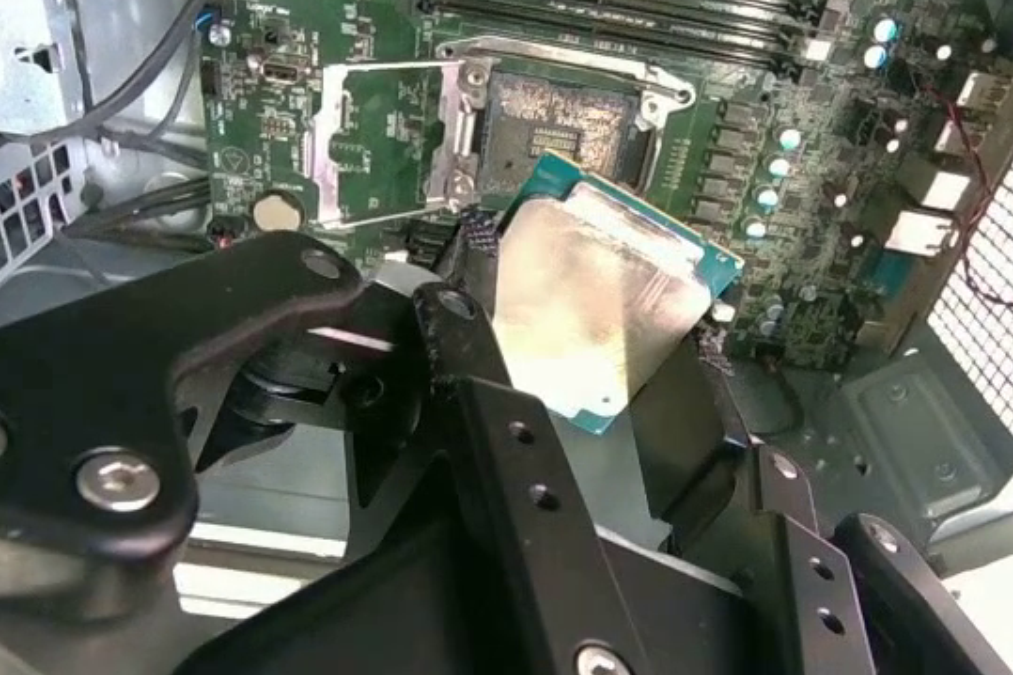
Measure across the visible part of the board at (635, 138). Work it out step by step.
Real size ≈ 28.9 cm
Opposite edges: (209, 138), (918, 138)
Size in the image = 918 - 209 = 709 px
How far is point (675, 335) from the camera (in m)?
0.149
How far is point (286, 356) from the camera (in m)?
0.100
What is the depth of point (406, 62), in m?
0.287
